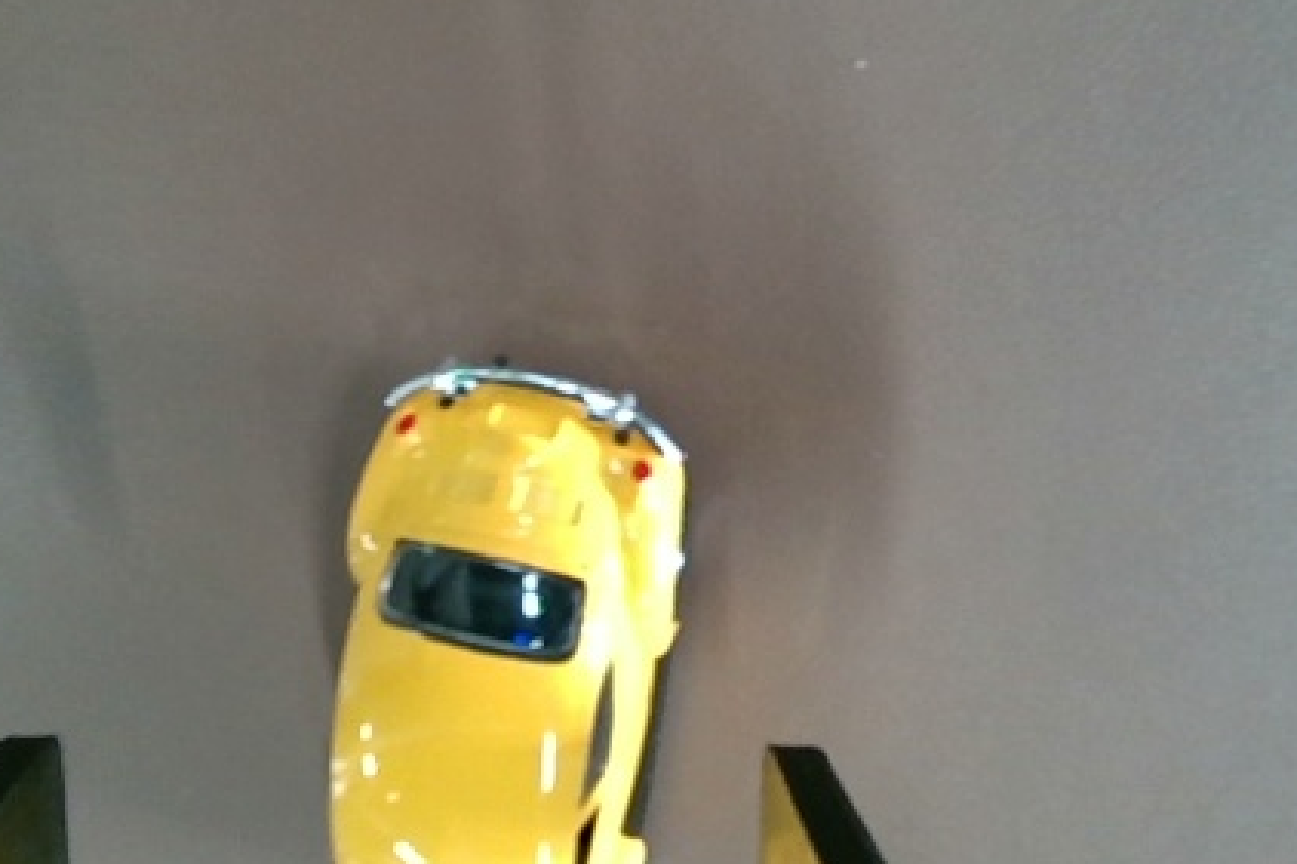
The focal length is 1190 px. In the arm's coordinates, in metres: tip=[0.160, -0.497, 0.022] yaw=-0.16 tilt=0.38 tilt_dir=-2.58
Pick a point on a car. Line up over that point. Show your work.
Car: pixel (496, 699)
Going straight down, the gripper lands at: (423, 773)
Gap right in the image: about 0.011 m
Gap up in the image: about 0.018 m
Image right, in the arm's axes = (cos(yaw), sin(yaw)) = (cos(-0.16), sin(-0.16)) = (0.987, -0.159)
Image up, in the arm's axes = (-sin(yaw), cos(yaw)) = (0.159, 0.987)
Move = gap right * image right + gap up * image up = 0.011 * (0.987, -0.159) + 0.018 * (0.159, 0.987) = (0.014, 0.016) m
New position = tip + move = (0.160, -0.497) + (0.014, 0.016) = (0.174, -0.481) m
Length of the move = sqrt(0.014^2 + 0.016^2) = 0.021 m
Lined up to begin with (within 0.02 m)? 0.021 >= 0.02, so no
